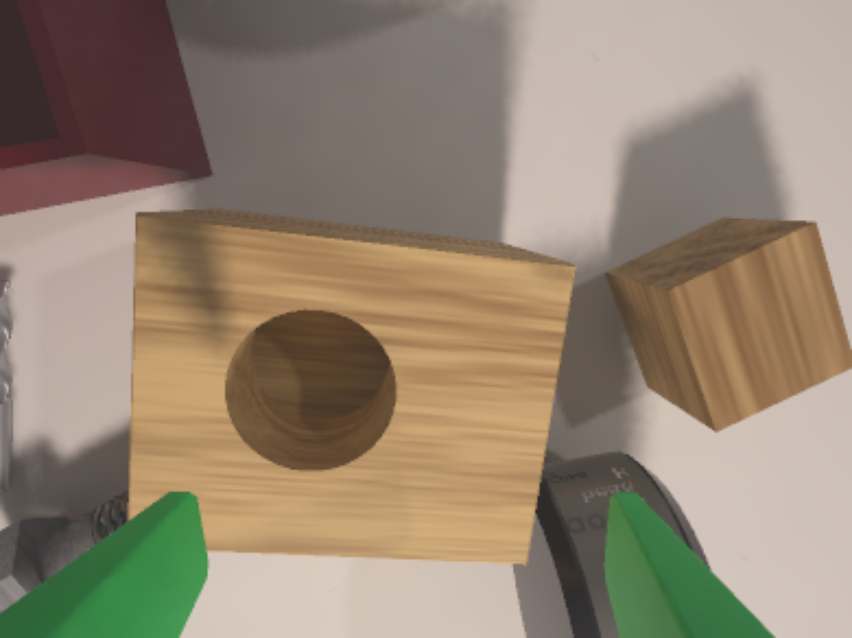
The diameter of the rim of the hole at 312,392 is 34 mm.
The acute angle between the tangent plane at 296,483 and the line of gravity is 90 deg.
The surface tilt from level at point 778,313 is 0 deg.
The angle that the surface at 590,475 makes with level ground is 90 deg.
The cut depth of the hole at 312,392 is 32 mm.
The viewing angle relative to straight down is 12 deg.
